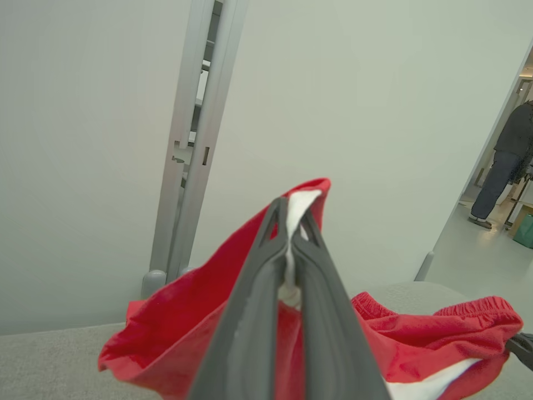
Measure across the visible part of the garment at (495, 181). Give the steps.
True span ≈ 77.6 cm
Edges: (478, 217), (510, 152)
Apparent span = sqrt((510 - 478)^2 + (217 - 152)^2) = 72 px
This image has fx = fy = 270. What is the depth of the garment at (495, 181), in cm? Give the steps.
Distance from the camera = focal length * true span / apparent span = 270 * 77.6 / 72 = 291.0 cm
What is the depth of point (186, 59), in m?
0.422
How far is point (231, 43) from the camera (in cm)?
44.6
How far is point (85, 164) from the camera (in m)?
0.409
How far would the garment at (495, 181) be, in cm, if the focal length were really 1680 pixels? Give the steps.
Distance from the camera = focal length * true span / apparent span = 1680 * 77.6 / 72 = 1810.7 cm
